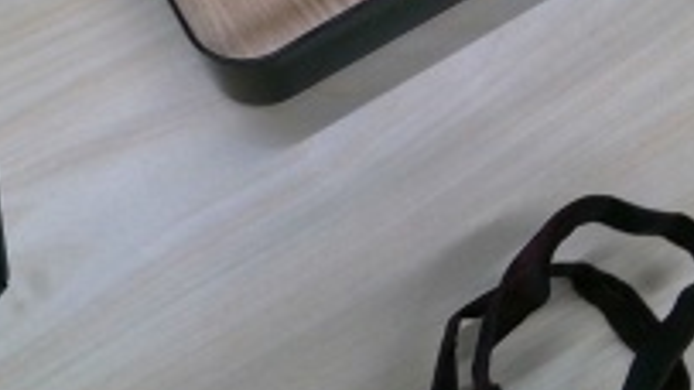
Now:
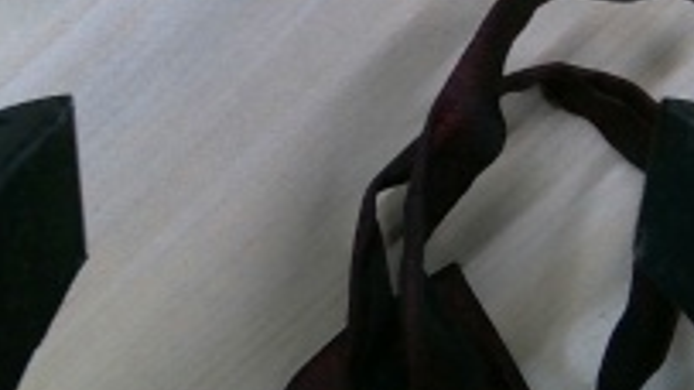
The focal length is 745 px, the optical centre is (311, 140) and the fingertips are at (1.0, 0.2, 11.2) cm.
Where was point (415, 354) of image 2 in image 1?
out of view
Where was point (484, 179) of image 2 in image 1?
[523, 331]
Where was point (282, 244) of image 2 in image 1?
[380, 348]
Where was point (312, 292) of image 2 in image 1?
[394, 387]
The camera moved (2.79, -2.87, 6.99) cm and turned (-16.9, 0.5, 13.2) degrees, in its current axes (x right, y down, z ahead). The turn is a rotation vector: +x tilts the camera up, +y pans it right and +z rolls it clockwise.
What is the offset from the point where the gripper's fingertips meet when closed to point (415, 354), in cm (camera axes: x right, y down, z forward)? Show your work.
Same point in image 1: out of view, so can't triangulate
Estimated depth ≈ 12.3 cm
Right of the camera = (x − centre x) × depth / focal length = (415 − 311) × 12.3 / 745 = 1.7 cm
Down from the camera = (y − centre y) × depth / focal length = (354 − 140) × 12.3 / 745 = 3.5 cm
From the fingertips = (right, down, depth) − fingertips = (1.7, 3.5, 12.3) − (1.0, 0.2, 11.2) = (0.7, 3.3, 1.1) cm
Is that point where the fingertips would close? no
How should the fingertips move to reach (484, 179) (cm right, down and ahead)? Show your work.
Same point in image 1: (523, 331)
Lens distortion: small
Without the rotation = (523, 331) rotated by (16.9, -0.5, -13.2) degrees = (524, 58)
Parallax in y = 58 − 179 = -121 px
Pixels from centre = 58 − 140 = -82 px
Depth = (focal length × move down − pixels from centre × move ahead) / parallax = (745 × (-2.87) − (-82) × 6.99) / (-121) = (-2138.15 − (-573.18)) / (-121) = -1564.97 / (-121) = 12.9 cm
Right of the camera = (x − centre x) × depth / focal length = (484 − 311) × 12.9 / 745 = 3.0 cm
Down from the camera = (y − centre y) × depth / focal length = (179 − 140) × 12.9 / 745 = 0.7 cm
From the fingertips = (right, down, depth) − fingertips = (3.0, 0.7, 12.9) − (1.0, 0.2, 11.2) = (2.0, 0.5, 1.7) cm
Is that point where the fingertips would close? no
